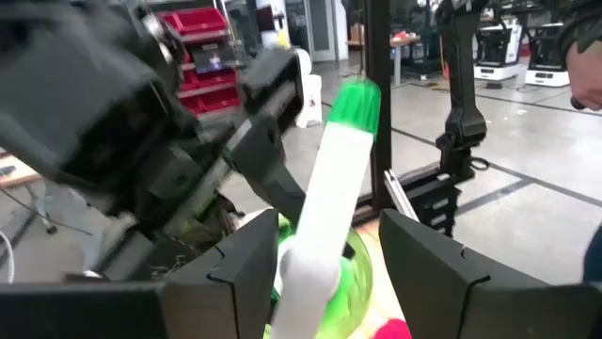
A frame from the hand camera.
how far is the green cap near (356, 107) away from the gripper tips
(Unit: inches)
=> Around 1.7 in, I'd say.
